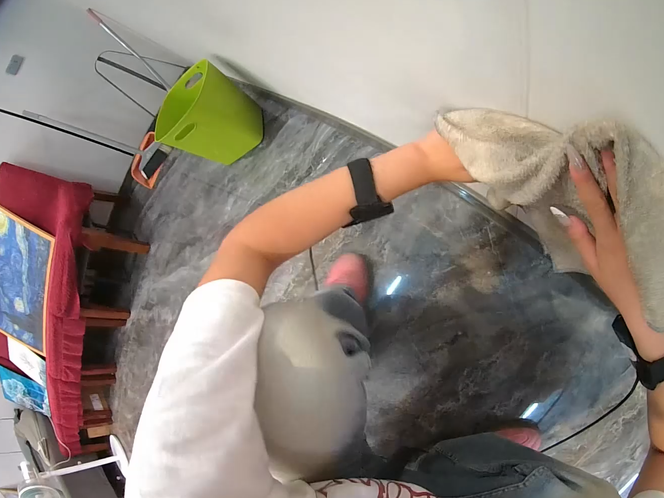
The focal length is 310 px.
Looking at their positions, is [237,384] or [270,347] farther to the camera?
[270,347]

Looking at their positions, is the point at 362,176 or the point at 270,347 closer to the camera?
the point at 270,347

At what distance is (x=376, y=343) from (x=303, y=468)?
1.456 feet

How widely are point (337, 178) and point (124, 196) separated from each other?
1.717m

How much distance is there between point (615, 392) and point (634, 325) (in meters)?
0.411

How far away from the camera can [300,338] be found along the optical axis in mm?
213

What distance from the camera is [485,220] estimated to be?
1.854 feet

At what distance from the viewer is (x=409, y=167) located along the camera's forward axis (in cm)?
31.4

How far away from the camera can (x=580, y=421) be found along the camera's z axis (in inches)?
15.14

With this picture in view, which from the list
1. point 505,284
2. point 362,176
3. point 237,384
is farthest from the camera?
point 505,284

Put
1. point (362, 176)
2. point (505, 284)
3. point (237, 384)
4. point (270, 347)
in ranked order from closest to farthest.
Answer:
point (237, 384), point (270, 347), point (362, 176), point (505, 284)

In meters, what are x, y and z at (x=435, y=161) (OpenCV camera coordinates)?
(0.107, -0.096, 0.307)

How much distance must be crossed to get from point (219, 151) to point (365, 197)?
2.398 feet

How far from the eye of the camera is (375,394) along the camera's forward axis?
616 millimetres

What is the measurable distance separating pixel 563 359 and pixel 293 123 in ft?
3.012

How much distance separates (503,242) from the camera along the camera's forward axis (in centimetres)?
53.9

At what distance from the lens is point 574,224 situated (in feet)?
0.639

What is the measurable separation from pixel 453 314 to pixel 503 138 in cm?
42.2

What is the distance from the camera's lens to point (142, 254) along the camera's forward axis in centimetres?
128.5

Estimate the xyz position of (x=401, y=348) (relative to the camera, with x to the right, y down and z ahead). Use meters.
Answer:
(0.142, 0.207, 0.608)

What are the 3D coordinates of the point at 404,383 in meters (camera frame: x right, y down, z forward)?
(0.146, 0.281, 0.591)

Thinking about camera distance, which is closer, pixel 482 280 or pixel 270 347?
pixel 270 347

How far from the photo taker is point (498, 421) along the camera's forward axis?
47.3cm
